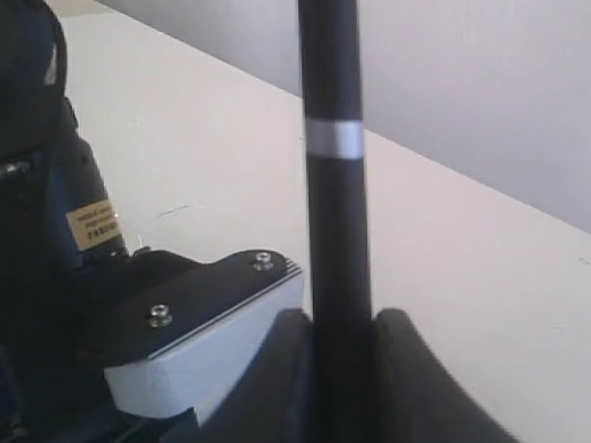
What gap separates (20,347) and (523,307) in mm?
345

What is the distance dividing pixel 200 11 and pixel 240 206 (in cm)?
63.2

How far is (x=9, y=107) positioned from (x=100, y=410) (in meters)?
0.119

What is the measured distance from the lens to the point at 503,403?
393 millimetres

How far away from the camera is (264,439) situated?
0.080m

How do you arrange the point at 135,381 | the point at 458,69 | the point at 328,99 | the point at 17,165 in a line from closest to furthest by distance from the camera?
the point at 328,99, the point at 135,381, the point at 17,165, the point at 458,69

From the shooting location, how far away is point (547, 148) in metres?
0.640

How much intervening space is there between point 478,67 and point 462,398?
0.639 meters

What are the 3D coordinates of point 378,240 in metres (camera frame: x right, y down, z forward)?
(0.071, 0.016, 0.554)

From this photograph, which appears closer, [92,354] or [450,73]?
[92,354]

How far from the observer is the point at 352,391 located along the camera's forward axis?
0.103 metres

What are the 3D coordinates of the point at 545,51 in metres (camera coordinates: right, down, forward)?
(0.236, -0.161, 0.605)

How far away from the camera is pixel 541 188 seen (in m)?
0.662

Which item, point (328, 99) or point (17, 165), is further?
point (17, 165)

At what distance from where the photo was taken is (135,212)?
594 mm

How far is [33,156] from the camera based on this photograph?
0.814 ft

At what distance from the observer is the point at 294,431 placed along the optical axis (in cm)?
8.6

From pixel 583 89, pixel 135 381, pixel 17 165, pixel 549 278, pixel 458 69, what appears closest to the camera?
pixel 135 381

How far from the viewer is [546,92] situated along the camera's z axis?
62.0cm

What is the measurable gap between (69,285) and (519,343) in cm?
30.2

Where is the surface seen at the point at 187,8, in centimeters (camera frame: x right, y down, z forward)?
(-19.1, -37.6, 115.6)

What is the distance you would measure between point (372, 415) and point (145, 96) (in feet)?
2.672

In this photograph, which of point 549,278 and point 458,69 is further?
point 458,69
